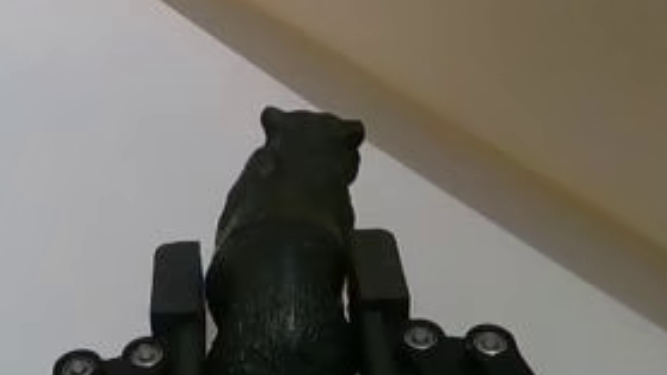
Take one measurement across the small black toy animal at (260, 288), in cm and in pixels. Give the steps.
True size ≈ 2.4 cm
Endpoints: (206, 287), (347, 292)
Size in pixels = √((347 - 206)² + (292 - 287)²) = 141 px
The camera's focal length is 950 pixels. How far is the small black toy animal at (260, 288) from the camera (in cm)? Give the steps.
Distance = focal length · true size / size in pixels = 950 · 2.4 / 141 = 16.2 cm
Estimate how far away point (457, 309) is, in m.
0.212
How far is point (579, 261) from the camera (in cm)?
22.3
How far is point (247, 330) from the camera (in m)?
0.154
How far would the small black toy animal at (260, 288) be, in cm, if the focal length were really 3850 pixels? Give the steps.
Distance = focal length · true size / size in pixels = 3850 · 2.4 / 141 = 65.5 cm
